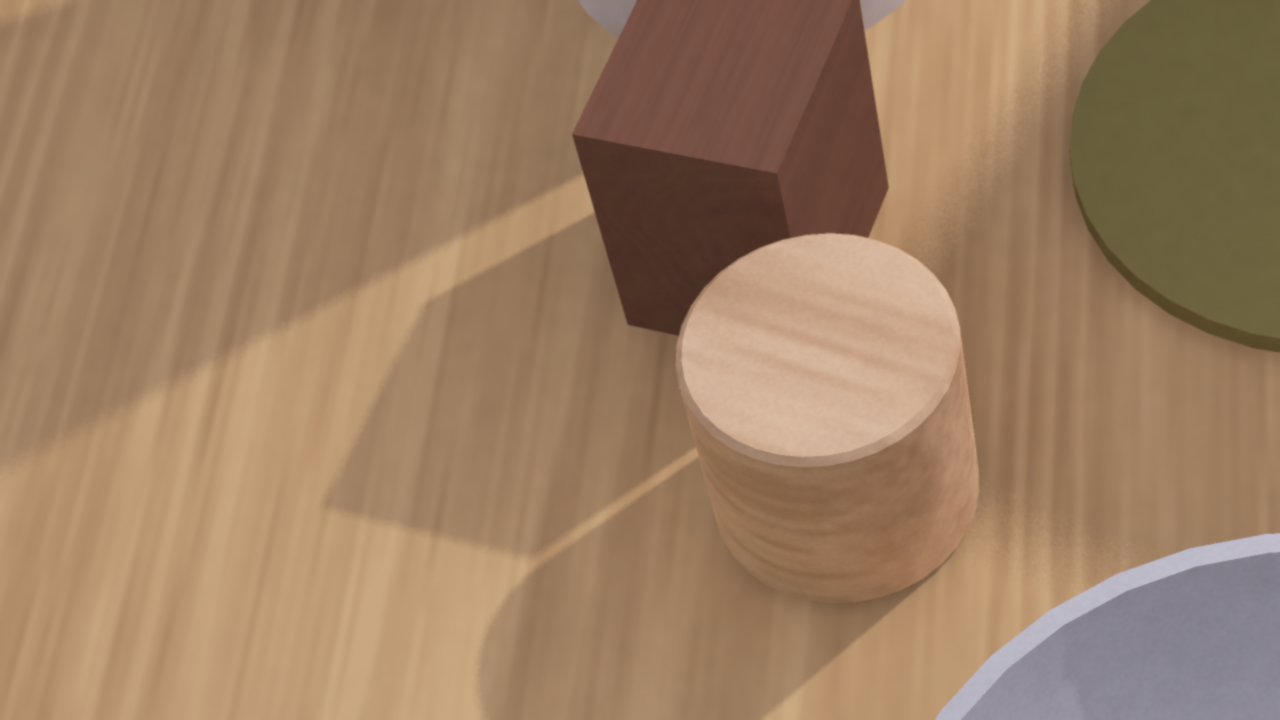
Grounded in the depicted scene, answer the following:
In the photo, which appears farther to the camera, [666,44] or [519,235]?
[519,235]

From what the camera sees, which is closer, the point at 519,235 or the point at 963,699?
the point at 963,699

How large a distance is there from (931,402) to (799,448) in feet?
0.067

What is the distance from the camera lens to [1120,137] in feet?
1.579

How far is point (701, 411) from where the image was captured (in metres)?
0.417

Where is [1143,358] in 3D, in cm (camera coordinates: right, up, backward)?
(8.2, 0.0, -45.9)

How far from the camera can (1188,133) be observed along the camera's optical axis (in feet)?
1.573

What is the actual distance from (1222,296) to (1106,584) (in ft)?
0.282

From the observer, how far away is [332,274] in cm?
49.8

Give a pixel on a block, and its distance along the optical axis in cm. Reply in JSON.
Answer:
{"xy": [727, 141], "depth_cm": 43.4}

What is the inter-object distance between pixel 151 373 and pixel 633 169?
10.3 cm

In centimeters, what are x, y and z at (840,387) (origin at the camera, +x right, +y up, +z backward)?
(2.9, -0.4, -41.6)

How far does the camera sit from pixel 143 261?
508 millimetres

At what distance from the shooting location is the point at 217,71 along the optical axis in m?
0.532

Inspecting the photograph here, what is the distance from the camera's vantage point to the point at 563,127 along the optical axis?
50.9 centimetres

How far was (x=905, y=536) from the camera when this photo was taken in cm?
43.0

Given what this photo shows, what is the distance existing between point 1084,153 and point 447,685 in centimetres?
14.1

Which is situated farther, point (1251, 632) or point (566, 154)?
point (566, 154)
